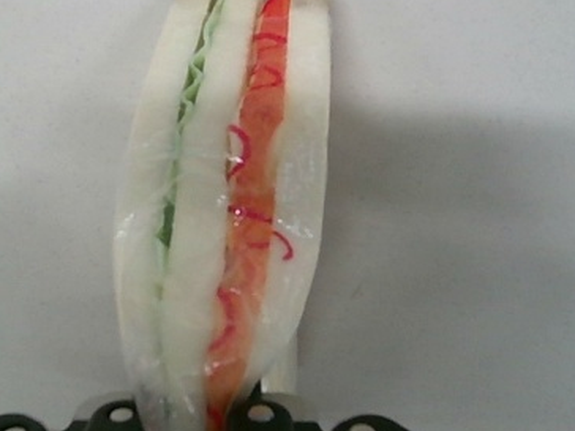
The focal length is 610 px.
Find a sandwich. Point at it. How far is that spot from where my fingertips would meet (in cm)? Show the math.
Where the fingertips would meet: pixel (210, 367), depth ≈ 16.3 cm
Sandwich: pixel (220, 226), depth ≈ 13.4 cm
Forward = object depth - fingertip depth = 13.4 - 16.3 = -2.9 cm
Right of the fingertips ≈ 0.4 cm
Down from the fingertips ≈ -4.0 cm
Total distance = sqrt(forward^2 + right^2 + down^2) = sqrt((-2.9)^2 + 0.4^2 + (-4.0)^2) = 5.0 cm
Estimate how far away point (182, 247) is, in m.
0.13
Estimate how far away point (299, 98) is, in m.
0.15
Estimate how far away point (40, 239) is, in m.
0.22
